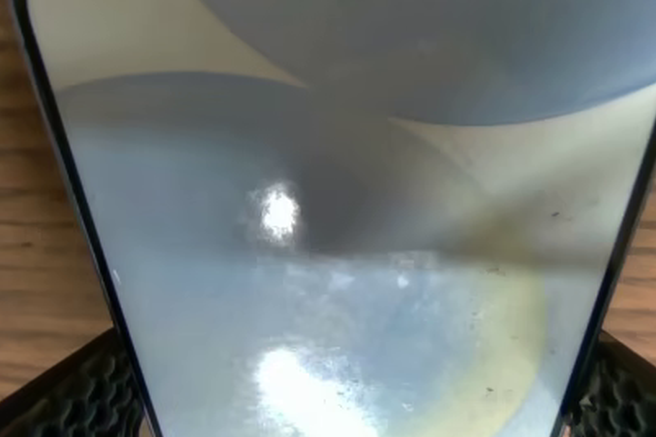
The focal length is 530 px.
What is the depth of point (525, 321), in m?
0.083
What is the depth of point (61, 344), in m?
0.112
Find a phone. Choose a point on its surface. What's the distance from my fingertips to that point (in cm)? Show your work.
Where the fingertips would meet: pixel (331, 359), depth: about 9.5 cm
Phone: pixel (359, 97), depth: about 6.8 cm
Forward = object depth - fingertip depth = 6.8 - 9.5 = -2.7 cm
Right of the fingertips: about 0.4 cm
Down from the fingertips: about -4.3 cm
Distance = sqrt(forward^2 + right^2 + down^2) = sqrt((-2.7)^2 + 0.4^2 + (-4.3)^2) = 5.1 cm
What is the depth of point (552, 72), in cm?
6.5
